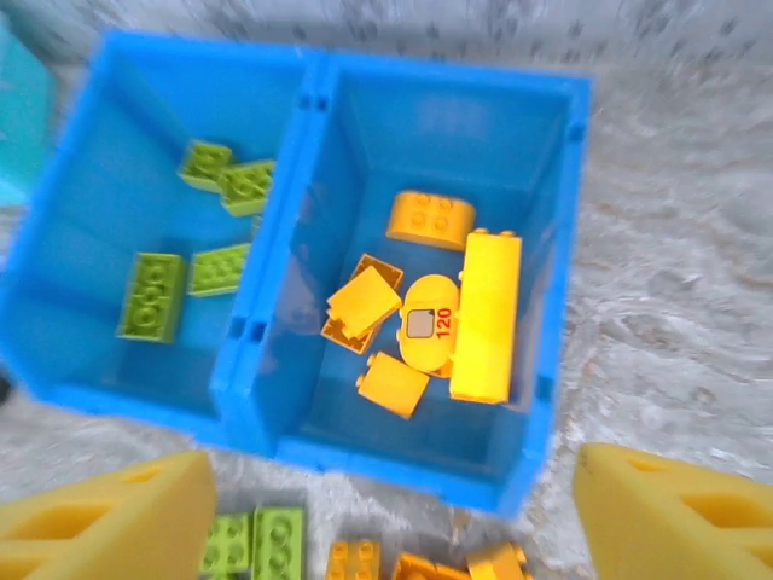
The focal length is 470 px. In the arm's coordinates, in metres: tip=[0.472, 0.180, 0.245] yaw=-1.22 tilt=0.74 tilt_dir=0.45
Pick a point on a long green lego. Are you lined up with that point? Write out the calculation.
Long green lego: at (245, 184)
Spot straight below the gripper: (424, 445)
Offset right in the picture ≈ -0.129 m
Offset up in the picture ≈ 0.193 m
Picture right, in the arm's axes = (cos(yaw), sin(yaw)) = (cos(-1.22), sin(-1.22)) = (0.344, -0.939)
Picture up, in the arm's axes = (-sin(yaw), cos(yaw)) = (0.939, 0.344)
Move = offset right × picture right + offset up × picture up = -0.129 × (0.344, -0.939) + 0.193 × (0.939, 0.344) = (0.137, 0.188) m
Target = tip + move = (0.472, 0.180) + (0.137, 0.188) = (0.609, 0.368) m
Distance to move = √(0.137² + 0.188²) = 0.233 m
Lined up (within 0.02 m)? 0.233 ≥ 0.02, so no
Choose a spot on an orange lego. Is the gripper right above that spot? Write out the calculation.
Orange lego: at (425, 218)
Spot straight below the gripper: (424, 445)
Offset right in the picture ≈ 0.008 m
Offset up in the picture ≈ 0.156 m
Picture right, in the arm's axes = (cos(yaw), sin(yaw)) = (cos(-1.22), sin(-1.22)) = (0.344, -0.939)
Picture up, in the arm's axes = (-sin(yaw), cos(yaw)) = (0.939, 0.344)
Move = offset right × picture right + offset up × picture up = 0.008 × (0.344, -0.939) + 0.156 × (0.939, 0.344) = (0.149, 0.046) m
Target = tip + move = (0.472, 0.180) + (0.149, 0.046) = (0.621, 0.226) m
Distance to move = √(0.149² + 0.046²) = 0.156 m
Lined up (within 0.02 m)? 0.156 ≥ 0.02, so no
